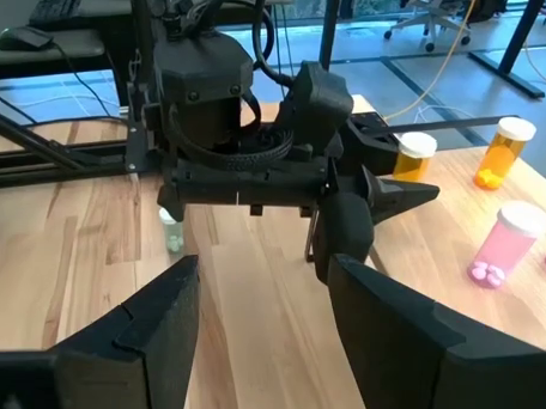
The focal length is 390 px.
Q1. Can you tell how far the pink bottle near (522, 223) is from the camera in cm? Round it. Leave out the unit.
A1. 24

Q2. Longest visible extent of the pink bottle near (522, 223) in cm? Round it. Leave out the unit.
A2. 7

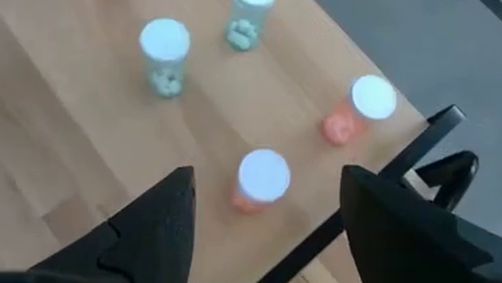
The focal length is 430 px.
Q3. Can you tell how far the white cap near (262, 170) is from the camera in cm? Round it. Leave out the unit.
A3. 21

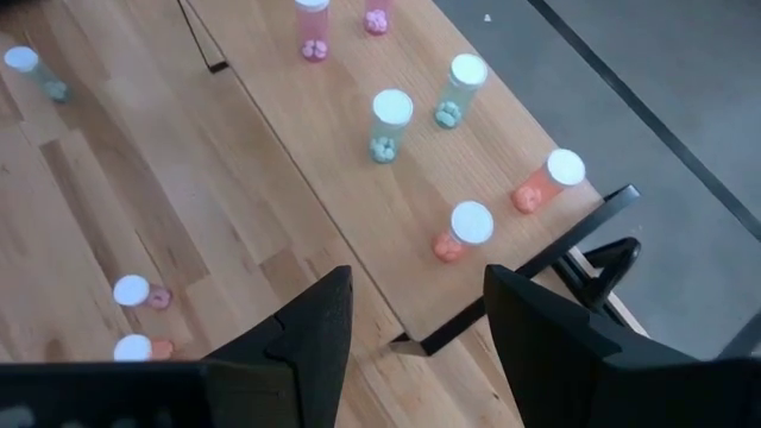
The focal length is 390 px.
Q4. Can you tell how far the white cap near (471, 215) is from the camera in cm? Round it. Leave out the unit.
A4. 23

